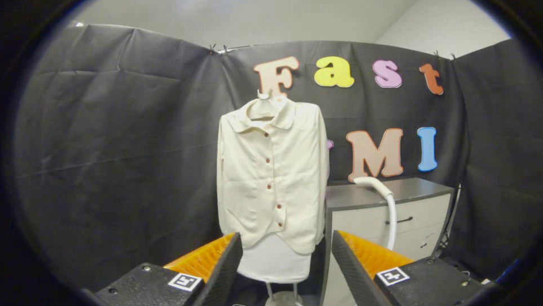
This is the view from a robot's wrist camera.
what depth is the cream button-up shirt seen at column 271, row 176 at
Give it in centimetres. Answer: Looks like 65.1 cm.
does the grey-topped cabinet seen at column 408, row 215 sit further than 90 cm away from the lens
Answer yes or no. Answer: no
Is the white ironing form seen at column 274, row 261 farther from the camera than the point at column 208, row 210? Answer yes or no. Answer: no
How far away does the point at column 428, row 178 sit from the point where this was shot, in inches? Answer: The depth is 33.1 in.
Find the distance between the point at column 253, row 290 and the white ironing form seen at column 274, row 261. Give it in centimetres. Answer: Best guess: 46.6 cm.
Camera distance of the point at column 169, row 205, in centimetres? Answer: The camera is 70.4 cm from the point at column 169, row 205.
